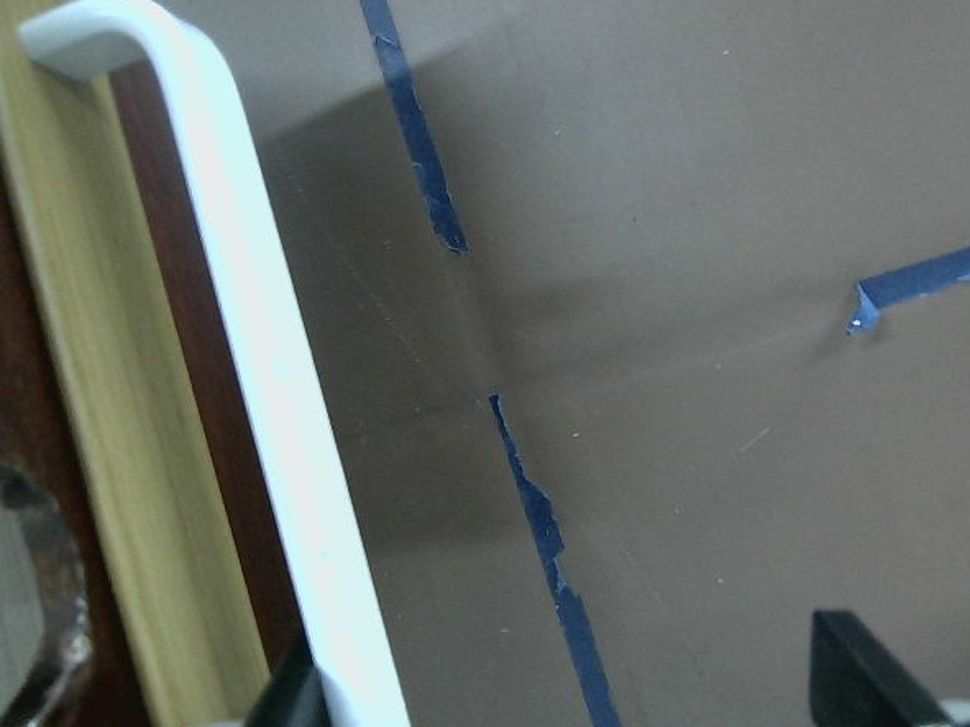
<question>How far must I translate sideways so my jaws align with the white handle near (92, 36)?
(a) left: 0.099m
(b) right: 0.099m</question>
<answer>(a)</answer>
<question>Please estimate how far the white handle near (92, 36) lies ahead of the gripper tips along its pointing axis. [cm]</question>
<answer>0.6cm</answer>
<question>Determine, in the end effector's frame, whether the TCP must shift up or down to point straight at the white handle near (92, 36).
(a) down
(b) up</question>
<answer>(b)</answer>
